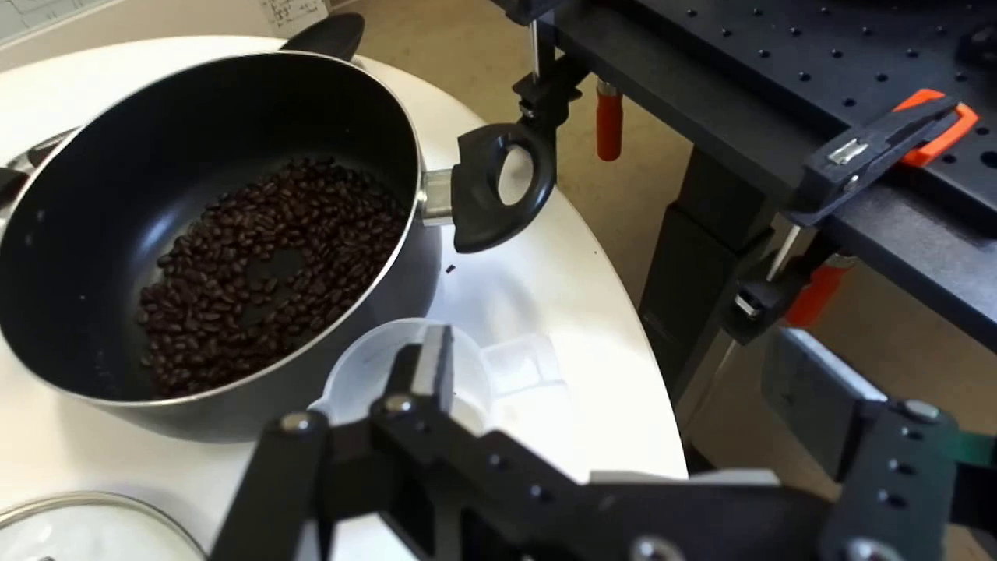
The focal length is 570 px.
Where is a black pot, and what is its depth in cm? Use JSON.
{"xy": [247, 111], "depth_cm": 39.9}
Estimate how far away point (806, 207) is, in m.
0.244
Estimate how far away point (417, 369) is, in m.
0.131
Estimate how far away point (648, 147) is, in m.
1.436
